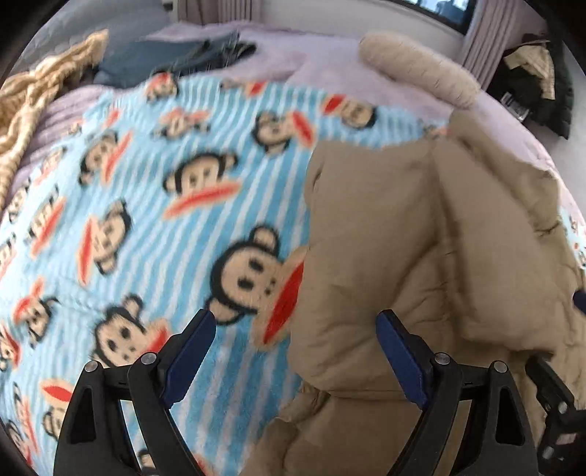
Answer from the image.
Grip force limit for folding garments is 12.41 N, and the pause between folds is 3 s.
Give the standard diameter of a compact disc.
About 12 centimetres

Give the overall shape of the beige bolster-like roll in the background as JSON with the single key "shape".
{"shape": "cylinder"}

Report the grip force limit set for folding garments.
The grip force limit is 12.41 N.

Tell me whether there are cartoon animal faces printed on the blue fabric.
Yes, the blue fabric has cartoon animal faces printed on it.

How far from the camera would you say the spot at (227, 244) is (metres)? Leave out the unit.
0.158

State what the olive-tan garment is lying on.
The olive-tan garment is lying on a blue and white striped sheet with a cartoon print.

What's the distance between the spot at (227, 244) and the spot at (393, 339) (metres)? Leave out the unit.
0.124

